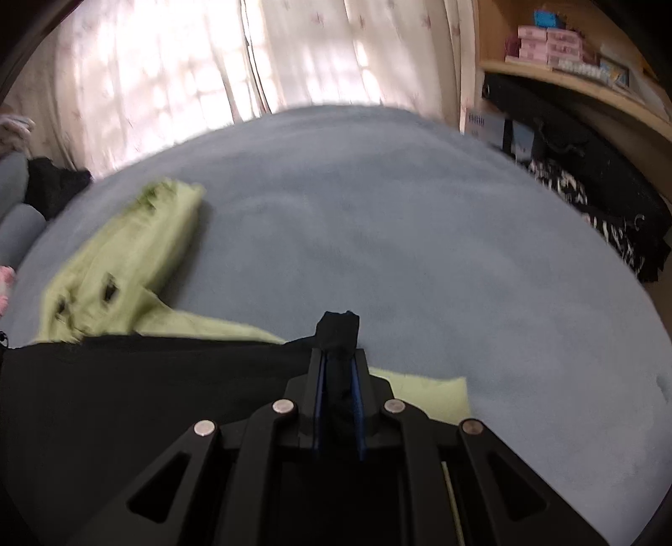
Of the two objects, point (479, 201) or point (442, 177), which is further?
point (442, 177)

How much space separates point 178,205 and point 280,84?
0.85 meters

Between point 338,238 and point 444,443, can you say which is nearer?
point 444,443

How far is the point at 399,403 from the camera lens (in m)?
0.08

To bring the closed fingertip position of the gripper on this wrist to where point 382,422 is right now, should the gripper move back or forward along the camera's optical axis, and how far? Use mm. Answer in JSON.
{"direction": "back", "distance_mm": 55}

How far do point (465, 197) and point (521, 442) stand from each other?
0.26 m

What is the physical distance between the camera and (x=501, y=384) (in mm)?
119

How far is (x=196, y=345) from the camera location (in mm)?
143

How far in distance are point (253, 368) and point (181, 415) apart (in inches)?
2.03

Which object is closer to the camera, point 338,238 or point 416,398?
point 416,398

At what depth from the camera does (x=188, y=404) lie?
0.11 meters

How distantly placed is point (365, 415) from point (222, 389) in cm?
8.5

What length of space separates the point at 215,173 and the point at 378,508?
0.46 m

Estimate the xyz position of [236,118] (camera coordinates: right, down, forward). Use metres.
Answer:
(-0.400, -0.681, 0.808)

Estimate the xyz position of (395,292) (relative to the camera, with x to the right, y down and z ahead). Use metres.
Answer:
(0.040, 0.003, 0.173)

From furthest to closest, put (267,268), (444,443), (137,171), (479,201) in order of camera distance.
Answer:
(137,171) → (479,201) → (267,268) → (444,443)

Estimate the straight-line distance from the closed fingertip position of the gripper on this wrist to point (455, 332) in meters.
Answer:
0.08

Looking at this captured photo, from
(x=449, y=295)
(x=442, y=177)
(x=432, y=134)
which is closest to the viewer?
(x=449, y=295)

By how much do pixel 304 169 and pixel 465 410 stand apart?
13.17 inches

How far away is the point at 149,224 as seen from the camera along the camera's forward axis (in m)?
0.23

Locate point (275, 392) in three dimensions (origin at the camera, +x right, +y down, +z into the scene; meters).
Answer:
(-0.031, 0.053, 0.121)

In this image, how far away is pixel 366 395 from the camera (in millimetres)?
85

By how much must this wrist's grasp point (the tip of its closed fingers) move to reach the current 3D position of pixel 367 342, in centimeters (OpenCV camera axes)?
(1.7, -0.5, 1.9)

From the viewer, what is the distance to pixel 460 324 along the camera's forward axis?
15.1 cm

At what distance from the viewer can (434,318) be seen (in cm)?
15.6

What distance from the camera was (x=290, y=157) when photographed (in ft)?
1.21

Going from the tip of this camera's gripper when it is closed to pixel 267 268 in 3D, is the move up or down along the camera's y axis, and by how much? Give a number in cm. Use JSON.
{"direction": "up", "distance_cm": 5.3}
